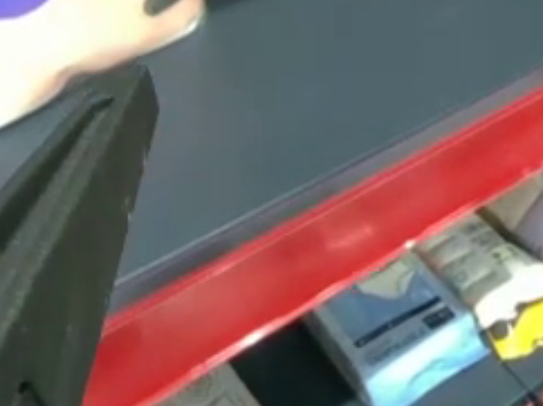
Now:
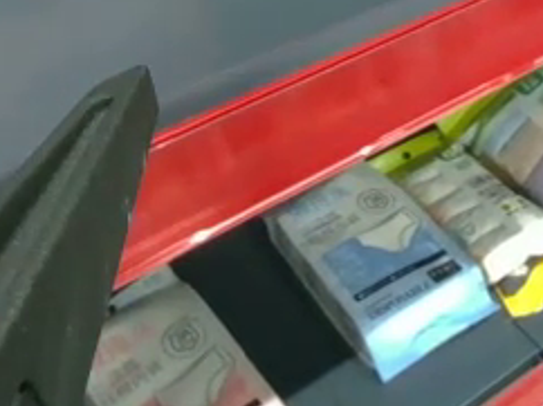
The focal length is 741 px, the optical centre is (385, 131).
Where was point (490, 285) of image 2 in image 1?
[481, 331]
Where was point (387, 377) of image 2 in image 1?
out of view
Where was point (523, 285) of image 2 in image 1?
[513, 330]
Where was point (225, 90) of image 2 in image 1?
[252, 230]
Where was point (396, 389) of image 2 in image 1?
out of view
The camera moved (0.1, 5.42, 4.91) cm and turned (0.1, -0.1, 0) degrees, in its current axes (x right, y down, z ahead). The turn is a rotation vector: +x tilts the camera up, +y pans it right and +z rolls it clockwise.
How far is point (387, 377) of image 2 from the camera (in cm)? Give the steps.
In image 1: out of view, so can't triangulate
Depth: about 61.6 cm
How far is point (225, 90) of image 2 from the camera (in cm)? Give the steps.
In image 1: (252, 230)
Lens distortion: small
Without the rotation = (252, 230) rotated by (-0.1, 0.1, 0) degrees = (253, 231)
Shift in y = 231 - 90 = 141 px
Pixels from centre = 231 - 131 = 100 px
Depth = (focal length * move down - pixels from centre * move ahead) / shift = (741 * 5.42 - 100 * 4.91) / 141 = (4016.22 - 491) / 141 = 3525.22 / 141 = 25.0 cm
